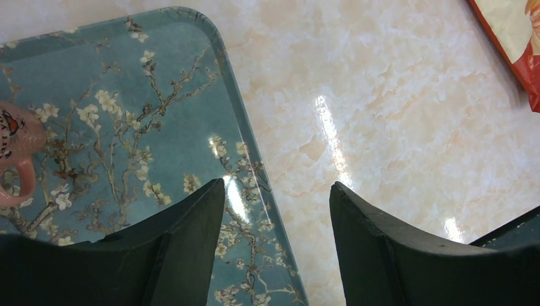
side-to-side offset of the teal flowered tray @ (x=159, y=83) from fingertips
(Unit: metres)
About 0.128m to the left.
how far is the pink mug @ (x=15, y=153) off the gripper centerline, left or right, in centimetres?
21.4cm to the left or so.
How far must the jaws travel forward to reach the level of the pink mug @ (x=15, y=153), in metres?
0.063m from the fingertips.
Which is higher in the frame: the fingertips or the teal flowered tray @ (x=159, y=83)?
In the frame, the teal flowered tray @ (x=159, y=83) appears higher than the fingertips.
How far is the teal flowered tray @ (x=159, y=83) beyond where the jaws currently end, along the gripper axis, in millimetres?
Approximately 173mm.
